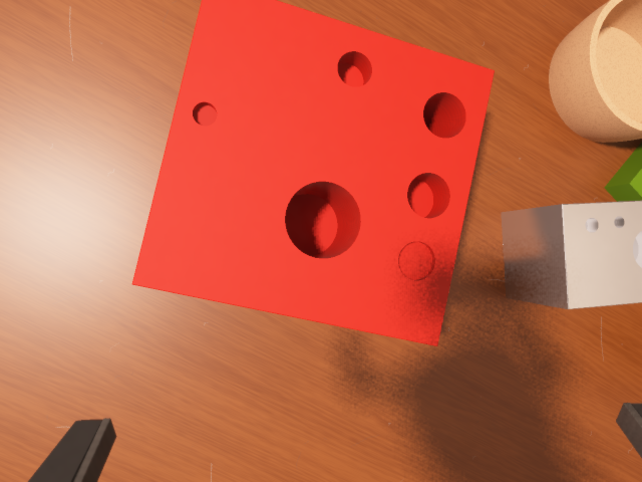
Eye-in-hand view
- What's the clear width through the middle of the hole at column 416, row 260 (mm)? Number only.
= 22
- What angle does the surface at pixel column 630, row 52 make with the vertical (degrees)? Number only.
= 90
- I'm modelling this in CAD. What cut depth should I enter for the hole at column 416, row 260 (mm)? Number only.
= 4
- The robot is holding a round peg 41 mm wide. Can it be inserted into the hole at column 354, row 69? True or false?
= false
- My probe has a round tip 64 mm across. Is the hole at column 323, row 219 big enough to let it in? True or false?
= false
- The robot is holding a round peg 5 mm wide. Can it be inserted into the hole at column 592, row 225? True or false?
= true
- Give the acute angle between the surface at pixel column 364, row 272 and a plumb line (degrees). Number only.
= 90
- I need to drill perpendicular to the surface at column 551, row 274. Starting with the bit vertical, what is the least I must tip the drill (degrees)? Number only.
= 90
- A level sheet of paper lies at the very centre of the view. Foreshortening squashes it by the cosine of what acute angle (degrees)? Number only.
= 10
